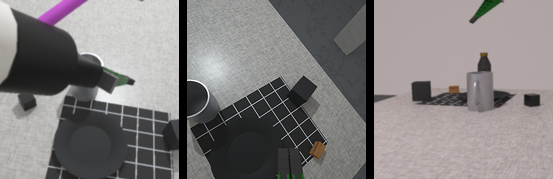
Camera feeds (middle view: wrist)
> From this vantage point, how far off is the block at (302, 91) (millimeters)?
About 378mm.
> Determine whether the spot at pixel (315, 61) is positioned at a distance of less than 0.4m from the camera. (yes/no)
No
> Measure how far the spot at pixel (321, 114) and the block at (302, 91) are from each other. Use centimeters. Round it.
Around 12cm.
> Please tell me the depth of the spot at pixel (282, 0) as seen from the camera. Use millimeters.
Depth: 1722mm.
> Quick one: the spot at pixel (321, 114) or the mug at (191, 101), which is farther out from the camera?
the spot at pixel (321, 114)
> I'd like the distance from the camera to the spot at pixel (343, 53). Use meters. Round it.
It's 1.65m away.
